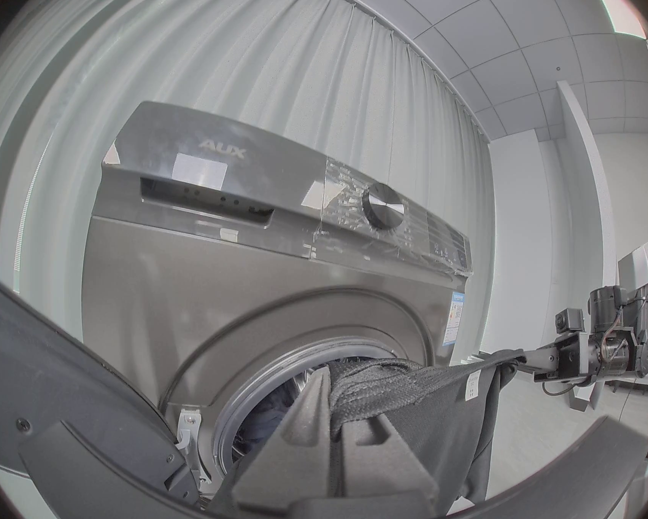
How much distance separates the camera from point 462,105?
1673 millimetres

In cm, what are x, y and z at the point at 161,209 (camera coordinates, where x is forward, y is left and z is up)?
(13.6, 13.6, 4.2)

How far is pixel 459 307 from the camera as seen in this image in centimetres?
35.5

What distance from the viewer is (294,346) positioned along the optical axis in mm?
204

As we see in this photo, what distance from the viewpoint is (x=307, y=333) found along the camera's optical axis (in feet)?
0.695

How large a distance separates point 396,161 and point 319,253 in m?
1.089

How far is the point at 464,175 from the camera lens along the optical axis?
152.5 centimetres

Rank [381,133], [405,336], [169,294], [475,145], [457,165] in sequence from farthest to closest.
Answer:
[475,145], [457,165], [381,133], [405,336], [169,294]

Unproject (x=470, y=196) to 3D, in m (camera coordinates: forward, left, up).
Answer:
(1.578, -1.407, 0.619)

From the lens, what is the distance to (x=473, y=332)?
171.8 cm

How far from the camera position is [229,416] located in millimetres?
162

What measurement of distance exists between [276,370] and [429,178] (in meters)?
1.436

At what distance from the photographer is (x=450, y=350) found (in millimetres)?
349

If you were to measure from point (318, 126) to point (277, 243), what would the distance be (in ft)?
2.804

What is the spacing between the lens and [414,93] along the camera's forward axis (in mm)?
1181

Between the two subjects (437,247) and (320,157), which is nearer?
(320,157)

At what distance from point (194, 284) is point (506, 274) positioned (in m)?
2.696

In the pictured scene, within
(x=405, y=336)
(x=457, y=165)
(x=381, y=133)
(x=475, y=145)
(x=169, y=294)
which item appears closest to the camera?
(x=169, y=294)

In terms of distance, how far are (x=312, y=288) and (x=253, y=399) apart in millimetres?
136

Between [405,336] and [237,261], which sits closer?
[237,261]

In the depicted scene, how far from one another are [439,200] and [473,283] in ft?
3.195

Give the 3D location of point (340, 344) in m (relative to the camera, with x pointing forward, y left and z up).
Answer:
(0.225, -0.020, -0.101)

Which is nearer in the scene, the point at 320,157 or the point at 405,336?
the point at 320,157
